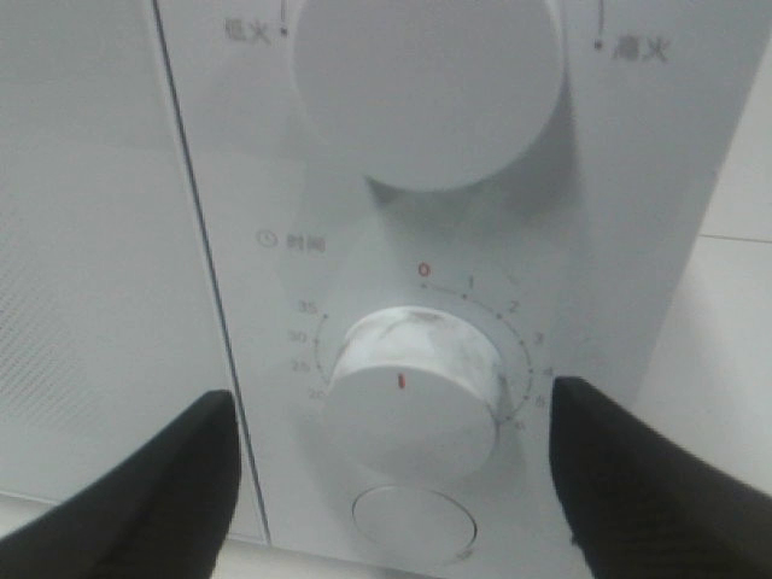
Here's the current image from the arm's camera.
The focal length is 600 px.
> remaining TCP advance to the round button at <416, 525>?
3.6 cm in the pointing direction.
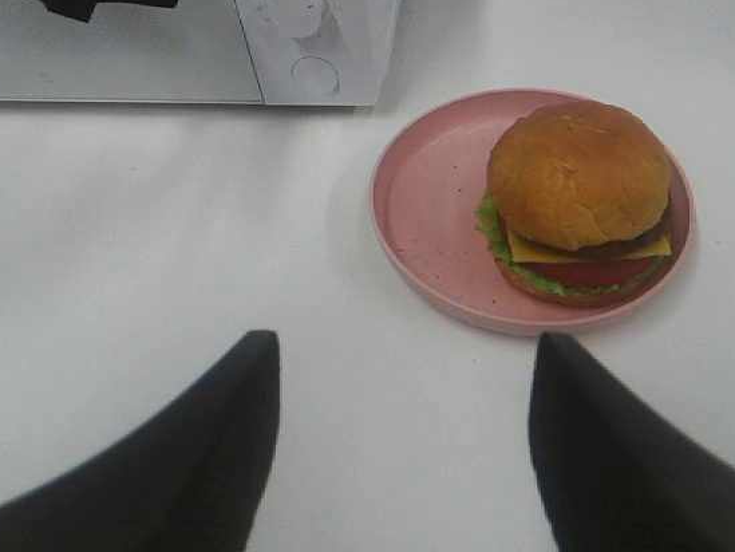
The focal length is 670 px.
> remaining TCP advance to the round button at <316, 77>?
40.6 cm in the pointing direction.
